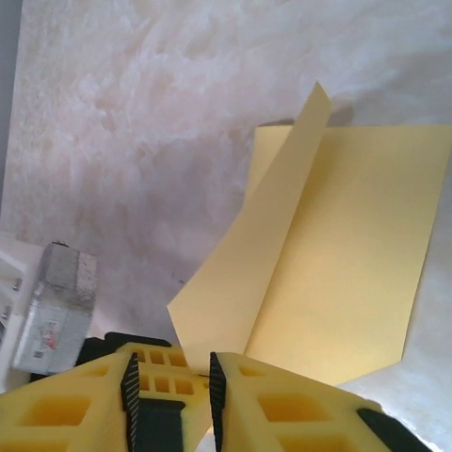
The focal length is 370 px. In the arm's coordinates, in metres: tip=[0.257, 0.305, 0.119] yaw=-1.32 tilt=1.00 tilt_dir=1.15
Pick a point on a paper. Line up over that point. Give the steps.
Paper: pixel (215, 310)
Going straight down, the gripper lands at: (365, 325)
Gap right in the picture ≈ -0.047 m
Gap up in the picture ≈ 0.006 m
Picture right, in the arm's axes = (cos(yaw), sin(yaw)) = (cos(-1.32), sin(-1.32)) = (0.248, -0.969)
Picture up, in the arm's axes = (-sin(yaw), cos(yaw)) = (0.969, 0.248)
Move = gap right * picture right + gap up * picture up = -0.047 * (0.248, -0.969) + 0.006 * (0.969, 0.248) = (-0.006, 0.047) m
Goal = tip + move = (0.257, 0.305) + (-0.006, 0.047) = (0.251, 0.352) m
Length of the move = sqrt((-0.006)^2 + 0.047^2) = 0.047 m
Lined up already (within 0.02 m)? 0.047 >= 0.02, so no
